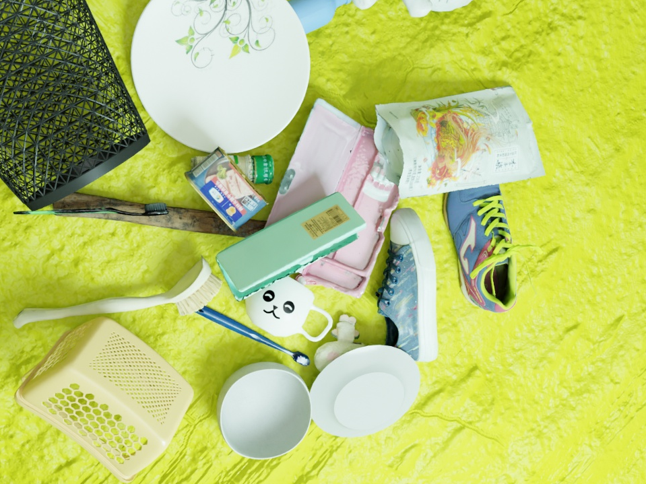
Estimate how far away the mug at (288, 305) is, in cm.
84.7
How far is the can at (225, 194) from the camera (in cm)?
79.2
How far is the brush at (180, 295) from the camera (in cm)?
81.6
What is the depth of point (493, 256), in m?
0.871
